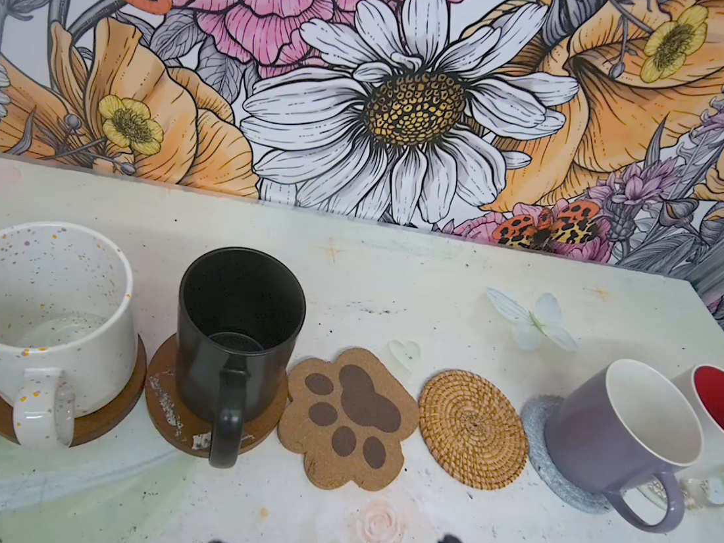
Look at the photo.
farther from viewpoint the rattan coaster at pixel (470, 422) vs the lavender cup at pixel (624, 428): The rattan coaster.
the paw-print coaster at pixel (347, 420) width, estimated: 0.119 m.
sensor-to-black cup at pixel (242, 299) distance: 0.332 m.
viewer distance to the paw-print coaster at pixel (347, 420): 0.370 m.
